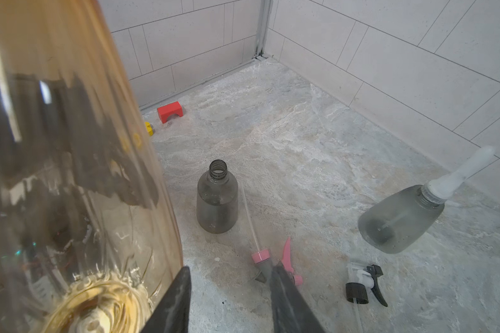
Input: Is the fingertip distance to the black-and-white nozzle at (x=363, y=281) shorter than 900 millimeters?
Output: Yes.
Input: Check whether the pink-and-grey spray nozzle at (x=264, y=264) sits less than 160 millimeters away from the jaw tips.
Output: No.
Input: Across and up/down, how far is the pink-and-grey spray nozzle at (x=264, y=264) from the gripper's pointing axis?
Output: Right: 56 millimeters, then down: 239 millimeters.
